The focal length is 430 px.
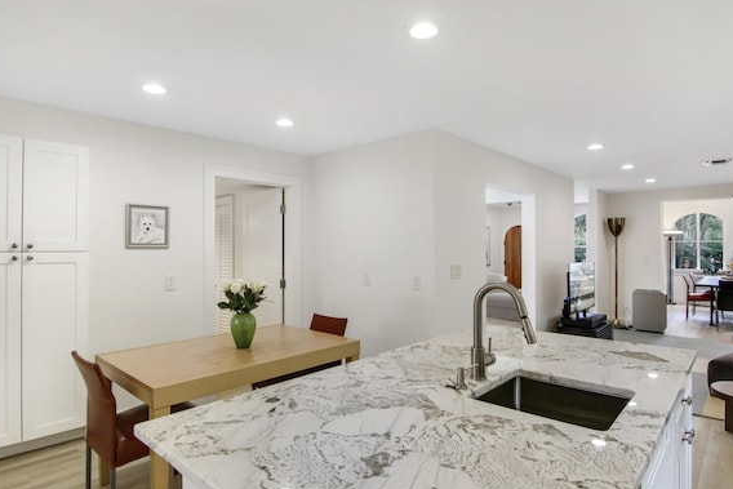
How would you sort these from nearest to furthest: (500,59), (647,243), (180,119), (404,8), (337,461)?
(337,461), (404,8), (500,59), (180,119), (647,243)

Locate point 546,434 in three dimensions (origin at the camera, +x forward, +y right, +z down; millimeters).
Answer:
(1070, 448, 471)

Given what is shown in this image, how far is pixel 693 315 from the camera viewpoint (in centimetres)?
845

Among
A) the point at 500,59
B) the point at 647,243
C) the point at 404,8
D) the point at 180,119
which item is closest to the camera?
the point at 404,8

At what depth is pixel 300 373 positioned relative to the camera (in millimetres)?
3174

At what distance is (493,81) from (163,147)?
258cm

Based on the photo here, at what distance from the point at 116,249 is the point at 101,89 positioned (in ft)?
3.84

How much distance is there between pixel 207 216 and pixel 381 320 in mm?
1762

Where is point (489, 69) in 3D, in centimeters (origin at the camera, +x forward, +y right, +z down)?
(236, 68, -96)

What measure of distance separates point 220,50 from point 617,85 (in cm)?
228

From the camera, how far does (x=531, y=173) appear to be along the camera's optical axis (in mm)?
4988

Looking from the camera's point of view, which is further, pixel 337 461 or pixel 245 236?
pixel 245 236

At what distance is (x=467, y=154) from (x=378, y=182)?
0.85 m

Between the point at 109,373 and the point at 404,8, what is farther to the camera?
the point at 109,373

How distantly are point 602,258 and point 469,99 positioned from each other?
230 inches

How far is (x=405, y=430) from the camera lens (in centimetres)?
111

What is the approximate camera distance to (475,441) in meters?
1.04

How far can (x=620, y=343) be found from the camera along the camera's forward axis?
205 cm

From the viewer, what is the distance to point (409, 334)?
3.65m

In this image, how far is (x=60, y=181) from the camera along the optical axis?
3.00m

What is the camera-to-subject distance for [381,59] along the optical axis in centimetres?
226

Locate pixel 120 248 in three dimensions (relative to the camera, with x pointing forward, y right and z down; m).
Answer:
(3.30, -1.84, 0.03)

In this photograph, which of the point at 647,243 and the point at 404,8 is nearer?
the point at 404,8
